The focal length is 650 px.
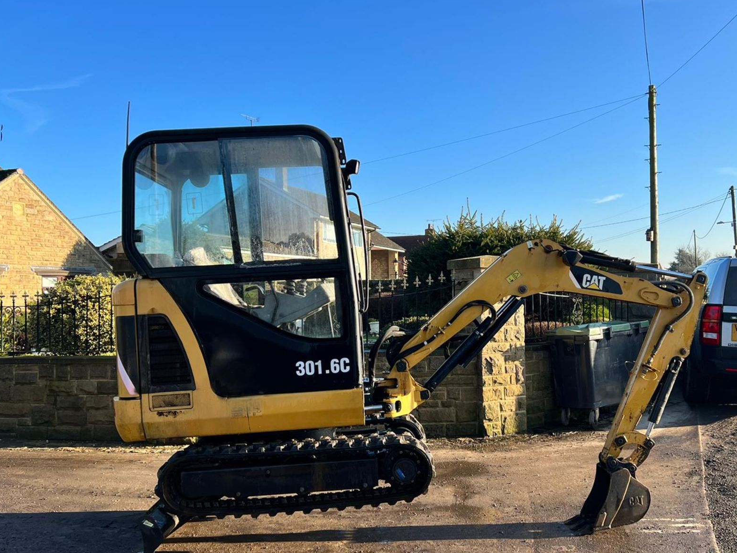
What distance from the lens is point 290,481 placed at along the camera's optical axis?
4.13 metres

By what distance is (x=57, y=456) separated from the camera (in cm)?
720

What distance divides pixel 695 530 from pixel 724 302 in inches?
168

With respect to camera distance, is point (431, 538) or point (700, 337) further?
point (700, 337)

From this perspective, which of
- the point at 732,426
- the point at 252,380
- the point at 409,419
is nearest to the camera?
the point at 252,380

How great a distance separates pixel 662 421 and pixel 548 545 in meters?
4.17

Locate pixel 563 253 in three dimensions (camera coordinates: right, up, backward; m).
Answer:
(1.44, 0.17, -4.78)

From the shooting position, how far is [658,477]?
18.6 feet

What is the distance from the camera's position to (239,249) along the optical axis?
4235 millimetres

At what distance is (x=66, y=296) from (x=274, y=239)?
5.19 meters

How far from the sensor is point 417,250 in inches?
544

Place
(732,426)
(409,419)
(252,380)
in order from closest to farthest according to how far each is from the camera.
(252,380) < (409,419) < (732,426)

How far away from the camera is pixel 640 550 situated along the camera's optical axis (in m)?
4.16

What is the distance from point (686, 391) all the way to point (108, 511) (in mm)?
7258

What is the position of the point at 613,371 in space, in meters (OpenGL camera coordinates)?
(3.00, -1.17, -7.88)

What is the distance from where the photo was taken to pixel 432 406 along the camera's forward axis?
7.56 metres

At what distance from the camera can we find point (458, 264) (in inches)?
301

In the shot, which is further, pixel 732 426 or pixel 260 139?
pixel 732 426

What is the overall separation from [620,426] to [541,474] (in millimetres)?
1491

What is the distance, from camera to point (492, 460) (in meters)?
6.50

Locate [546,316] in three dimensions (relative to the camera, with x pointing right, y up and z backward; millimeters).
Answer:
(2479, -558, -9002)

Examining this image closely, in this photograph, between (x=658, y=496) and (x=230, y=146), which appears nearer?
(x=230, y=146)

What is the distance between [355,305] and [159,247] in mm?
1319
